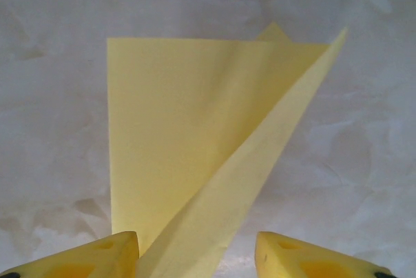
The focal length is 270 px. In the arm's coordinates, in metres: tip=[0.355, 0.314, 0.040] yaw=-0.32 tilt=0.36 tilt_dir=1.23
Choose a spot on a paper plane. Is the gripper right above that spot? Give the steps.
Paper plane: pixel (183, 133)
Going straight down, the gripper lands at: (196, 215)
Error right in the image ≈ -0.006 m
Error up in the image ≈ 0.037 m
Image right, in the arm's axes = (cos(yaw), sin(yaw)) = (cos(-0.32), sin(-0.32)) = (0.949, -0.315)
Image up, in the arm's axes = (-sin(yaw), cos(yaw)) = (0.315, 0.949)
Move = error right · image right + error up · image up = -0.006 · (0.949, -0.315) + 0.037 · (0.315, 0.949) = (0.006, 0.037) m
Goal = tip + move = (0.355, 0.314) + (0.006, 0.037) = (0.361, 0.351) m
Length of the move = √(0.006² + 0.037²) = 0.037 m
Lined up (within 0.02 m)? 0.037 ≥ 0.02, so no
